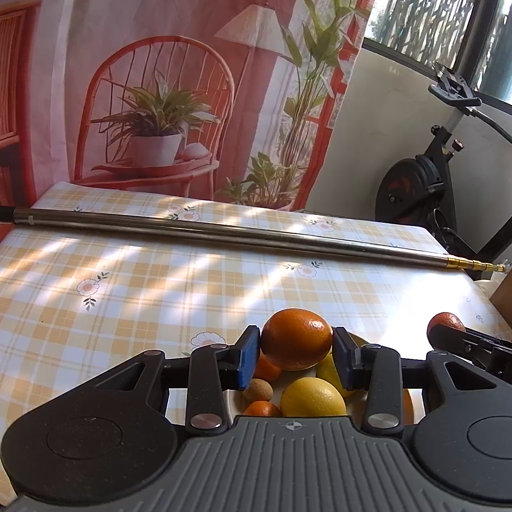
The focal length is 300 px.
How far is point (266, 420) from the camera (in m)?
0.061
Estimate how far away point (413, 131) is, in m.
1.483
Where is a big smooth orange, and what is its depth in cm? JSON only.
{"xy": [297, 338], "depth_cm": 13.4}
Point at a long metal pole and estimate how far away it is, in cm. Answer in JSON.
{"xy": [228, 234], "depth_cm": 45.3}
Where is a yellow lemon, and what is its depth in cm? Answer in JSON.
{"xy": [313, 398], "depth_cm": 23.1}
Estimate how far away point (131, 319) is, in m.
0.303
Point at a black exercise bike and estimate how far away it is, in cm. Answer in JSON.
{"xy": [433, 179], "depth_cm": 119.3}
